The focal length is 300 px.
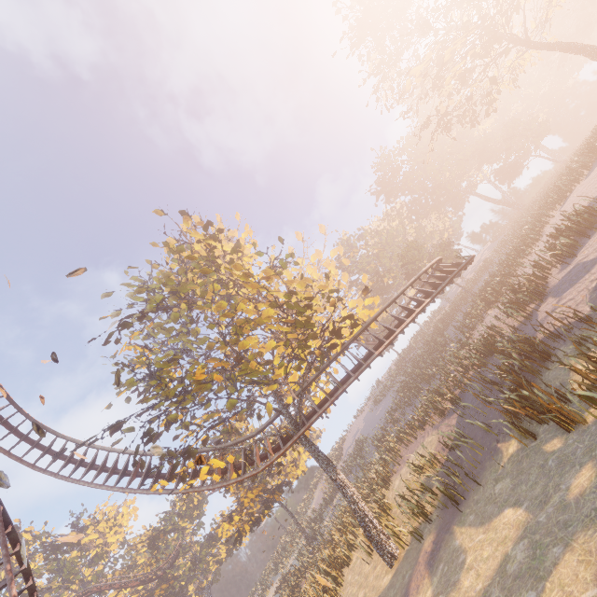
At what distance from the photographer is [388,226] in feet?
206

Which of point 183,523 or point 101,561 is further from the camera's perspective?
point 101,561

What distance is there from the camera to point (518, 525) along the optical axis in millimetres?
7016

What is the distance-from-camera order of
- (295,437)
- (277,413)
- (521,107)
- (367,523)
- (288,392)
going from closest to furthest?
(367,523) < (295,437) < (277,413) < (288,392) < (521,107)

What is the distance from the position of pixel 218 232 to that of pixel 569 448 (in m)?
18.7

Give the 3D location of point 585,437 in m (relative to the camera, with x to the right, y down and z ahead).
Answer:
(6.85, 3.33, 7.13)

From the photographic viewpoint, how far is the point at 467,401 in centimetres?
1627

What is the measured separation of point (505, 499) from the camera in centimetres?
851

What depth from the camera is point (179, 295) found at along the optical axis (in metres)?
17.4

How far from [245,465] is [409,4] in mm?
41130

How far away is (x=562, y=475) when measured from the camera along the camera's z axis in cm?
686

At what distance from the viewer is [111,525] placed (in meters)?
52.3

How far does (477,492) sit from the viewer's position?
10.2 meters

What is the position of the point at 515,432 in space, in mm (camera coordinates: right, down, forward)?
(7549, 4660, 10391)

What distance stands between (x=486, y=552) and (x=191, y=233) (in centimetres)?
1917

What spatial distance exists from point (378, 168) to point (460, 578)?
77.0 m

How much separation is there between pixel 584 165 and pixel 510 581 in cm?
3059

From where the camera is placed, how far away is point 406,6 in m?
27.7

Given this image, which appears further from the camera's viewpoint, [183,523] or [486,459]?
[183,523]

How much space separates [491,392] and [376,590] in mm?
9636

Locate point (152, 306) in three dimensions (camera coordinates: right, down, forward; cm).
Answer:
(-871, 47, 1781)

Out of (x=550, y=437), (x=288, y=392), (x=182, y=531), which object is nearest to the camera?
(x=550, y=437)

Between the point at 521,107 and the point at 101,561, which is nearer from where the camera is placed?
the point at 101,561
